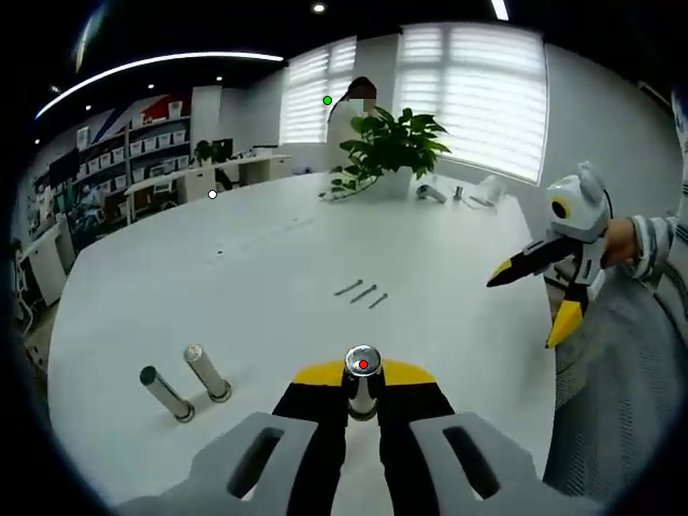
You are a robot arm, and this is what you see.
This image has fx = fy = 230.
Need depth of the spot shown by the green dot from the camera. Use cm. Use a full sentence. Relative to the camera, the spot shown by the green dot sits at a depth of 276 cm.
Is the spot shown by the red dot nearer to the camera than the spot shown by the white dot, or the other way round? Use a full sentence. Of the spot shown by the white dot and the spot shown by the red dot, the shallower in depth is the spot shown by the red dot.
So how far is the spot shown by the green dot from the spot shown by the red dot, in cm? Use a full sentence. The actual distance between the spot shown by the green dot and the spot shown by the red dot is close to 367 cm.
